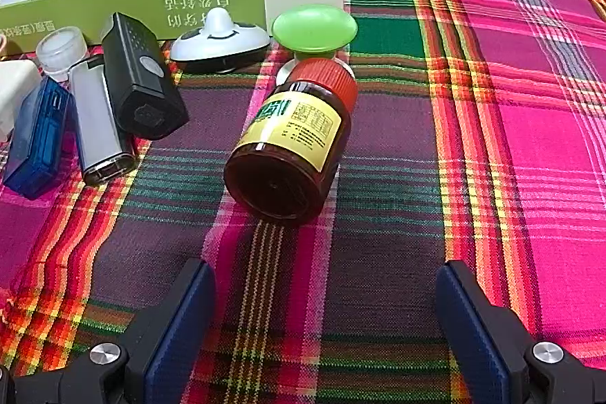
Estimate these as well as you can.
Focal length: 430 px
**How wide does the red-capped brown jar near (281, 169) measure?
A) 0.7 centimetres B) 1.7 centimetres C) 1.1 centimetres D) 2.8 centimetres**
D

**Find the distance between the green knob near (315, 29) and the camera.
A) 72.6 centimetres B) 33.9 centimetres C) 15.8 centimetres**
C

